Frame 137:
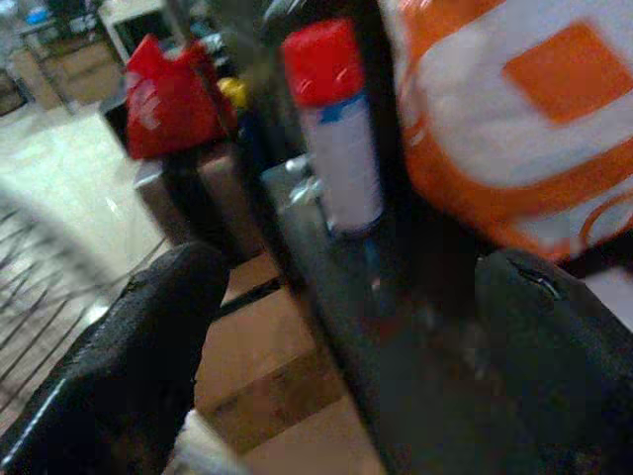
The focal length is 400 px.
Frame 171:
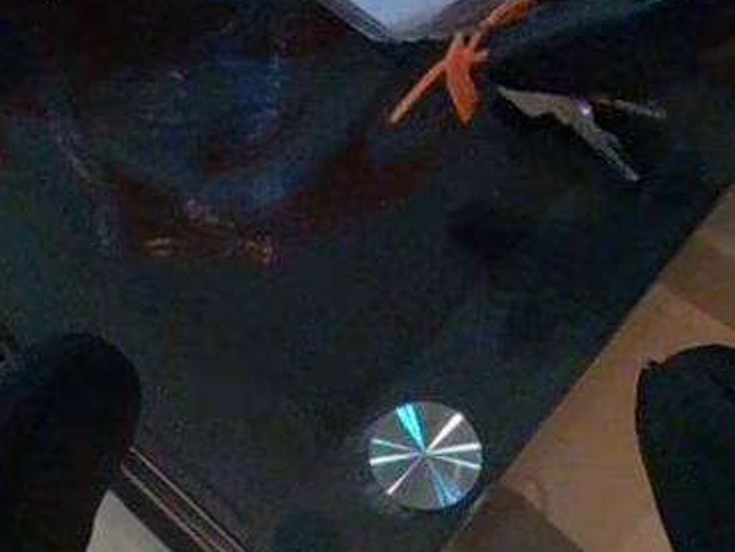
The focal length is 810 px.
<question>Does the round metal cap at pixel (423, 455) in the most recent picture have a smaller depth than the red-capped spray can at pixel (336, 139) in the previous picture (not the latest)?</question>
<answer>yes</answer>
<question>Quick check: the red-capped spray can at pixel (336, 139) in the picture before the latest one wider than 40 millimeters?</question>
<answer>yes</answer>
